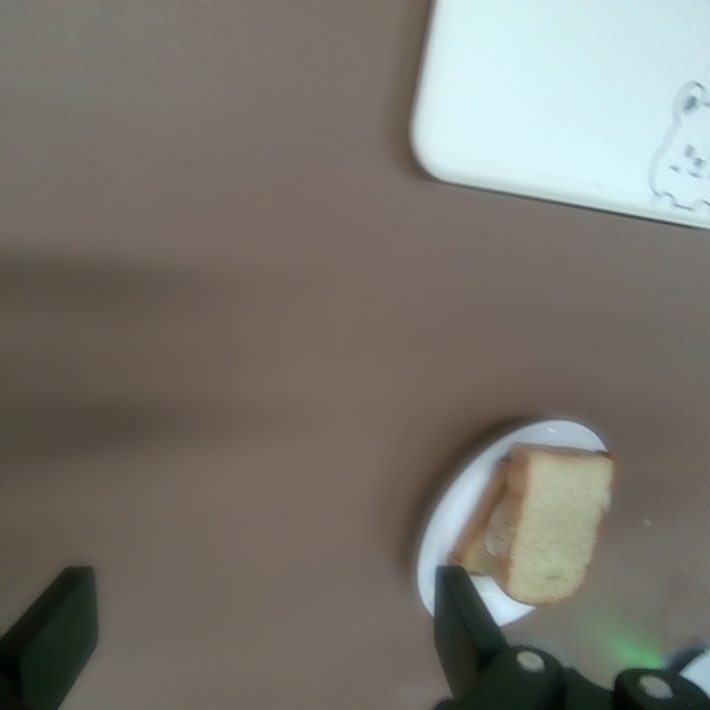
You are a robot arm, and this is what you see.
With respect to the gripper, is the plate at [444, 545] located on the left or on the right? Right.
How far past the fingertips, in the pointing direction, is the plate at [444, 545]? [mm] 351 mm.
